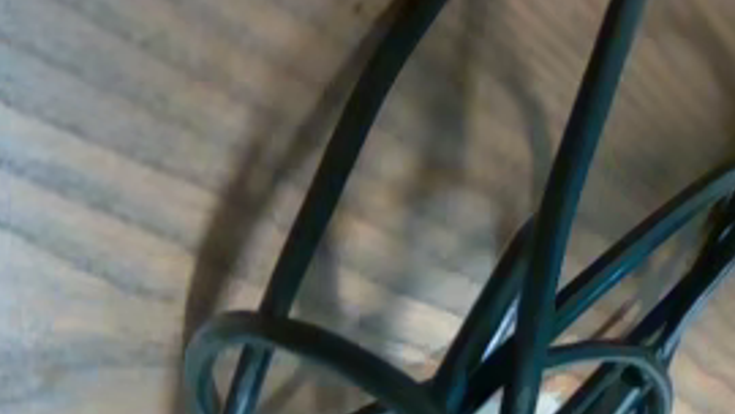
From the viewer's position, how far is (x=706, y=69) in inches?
6.85

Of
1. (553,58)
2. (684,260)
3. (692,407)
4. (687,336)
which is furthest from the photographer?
(692,407)

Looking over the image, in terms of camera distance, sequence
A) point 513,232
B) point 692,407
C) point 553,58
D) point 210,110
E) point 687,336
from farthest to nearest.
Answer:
1. point 692,407
2. point 687,336
3. point 513,232
4. point 553,58
5. point 210,110

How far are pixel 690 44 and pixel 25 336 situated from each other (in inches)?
4.97

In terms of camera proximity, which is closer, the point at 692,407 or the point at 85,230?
the point at 85,230

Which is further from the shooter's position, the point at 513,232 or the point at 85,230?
the point at 513,232

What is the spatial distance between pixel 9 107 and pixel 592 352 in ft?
0.439

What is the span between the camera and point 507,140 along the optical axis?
0.525 feet

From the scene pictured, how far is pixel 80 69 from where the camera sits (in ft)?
0.386

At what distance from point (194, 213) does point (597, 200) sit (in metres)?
0.087

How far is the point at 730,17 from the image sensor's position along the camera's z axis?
6.61 inches

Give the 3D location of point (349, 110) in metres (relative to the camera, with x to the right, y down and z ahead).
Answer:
(-0.002, -0.015, 0.137)

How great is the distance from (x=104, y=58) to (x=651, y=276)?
14.5 cm

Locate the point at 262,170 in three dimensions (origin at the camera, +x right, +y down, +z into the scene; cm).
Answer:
(-1.5, -0.6, 14.0)

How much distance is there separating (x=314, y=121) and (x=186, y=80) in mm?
21

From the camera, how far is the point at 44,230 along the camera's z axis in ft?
0.425

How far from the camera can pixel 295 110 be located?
13.5 cm

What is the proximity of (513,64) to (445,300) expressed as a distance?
2.14 inches

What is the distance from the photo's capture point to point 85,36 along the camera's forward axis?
0.116 m

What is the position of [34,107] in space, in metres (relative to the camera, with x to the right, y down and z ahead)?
(-0.040, -0.012, 0.118)

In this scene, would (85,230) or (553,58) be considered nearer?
(85,230)

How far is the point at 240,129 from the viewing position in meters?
0.133

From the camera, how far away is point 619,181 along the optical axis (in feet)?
0.603
